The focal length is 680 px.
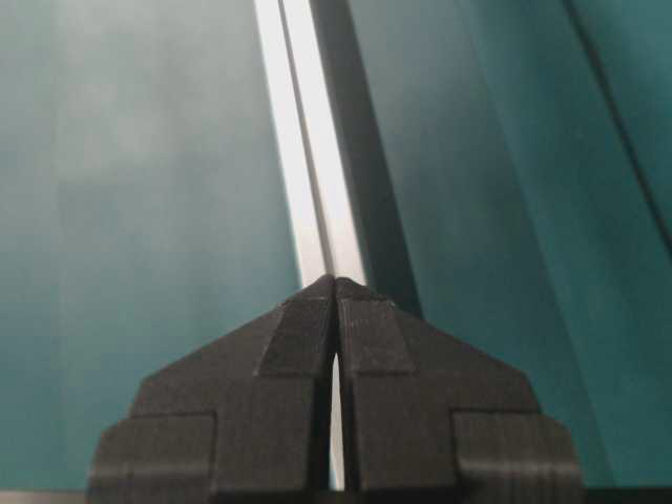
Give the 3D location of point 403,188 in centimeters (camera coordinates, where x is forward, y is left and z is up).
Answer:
(37.1, -3.9, 4.0)

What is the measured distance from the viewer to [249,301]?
14.28 inches

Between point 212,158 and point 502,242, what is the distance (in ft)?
0.558

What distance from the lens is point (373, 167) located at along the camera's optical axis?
37.8cm

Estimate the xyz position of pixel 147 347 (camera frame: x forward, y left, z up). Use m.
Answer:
(0.362, 0.098, -0.045)

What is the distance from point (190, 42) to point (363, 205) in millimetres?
159

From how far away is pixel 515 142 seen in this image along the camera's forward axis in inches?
14.57

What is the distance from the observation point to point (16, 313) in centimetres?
37.5

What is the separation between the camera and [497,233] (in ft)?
1.161

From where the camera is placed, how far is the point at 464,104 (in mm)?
382

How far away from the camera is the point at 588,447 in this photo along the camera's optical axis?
311 mm

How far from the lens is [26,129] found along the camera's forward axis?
421mm

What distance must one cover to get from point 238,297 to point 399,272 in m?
0.086

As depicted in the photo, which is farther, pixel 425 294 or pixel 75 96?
pixel 75 96

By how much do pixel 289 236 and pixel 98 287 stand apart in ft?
0.361

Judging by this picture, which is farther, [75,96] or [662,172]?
[75,96]

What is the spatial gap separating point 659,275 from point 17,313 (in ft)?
1.102

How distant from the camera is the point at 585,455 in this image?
311mm

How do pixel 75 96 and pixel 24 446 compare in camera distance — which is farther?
pixel 75 96

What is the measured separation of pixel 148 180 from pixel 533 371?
237mm

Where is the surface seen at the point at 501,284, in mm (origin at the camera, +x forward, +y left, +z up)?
(344, -85, -11)
